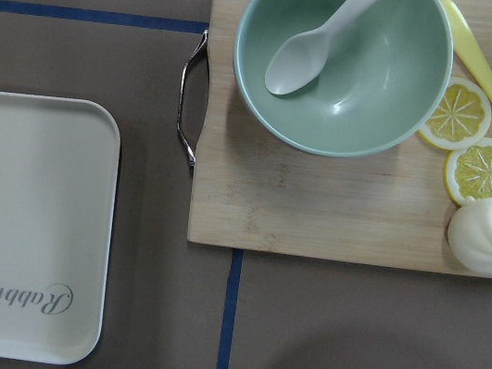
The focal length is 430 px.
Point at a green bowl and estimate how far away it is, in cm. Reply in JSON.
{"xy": [377, 90], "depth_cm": 31.6}
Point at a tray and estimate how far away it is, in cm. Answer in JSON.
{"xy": [8, 174], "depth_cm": 36.8}
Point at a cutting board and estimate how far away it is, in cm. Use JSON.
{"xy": [379, 209], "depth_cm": 34.6}
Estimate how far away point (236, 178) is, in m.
0.35
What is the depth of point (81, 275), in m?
0.36
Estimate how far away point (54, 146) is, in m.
0.37
